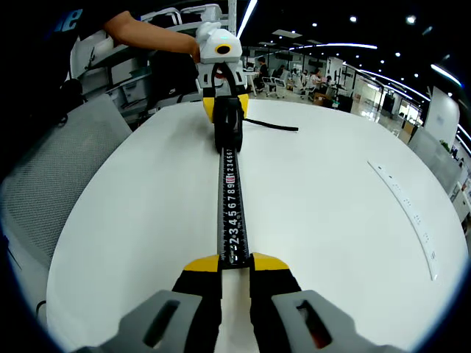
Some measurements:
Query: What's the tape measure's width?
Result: 2.5cm, roughly.
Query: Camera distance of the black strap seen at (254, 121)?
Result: 34.2cm from the camera.
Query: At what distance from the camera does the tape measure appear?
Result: The camera is 12.4cm from the tape measure.
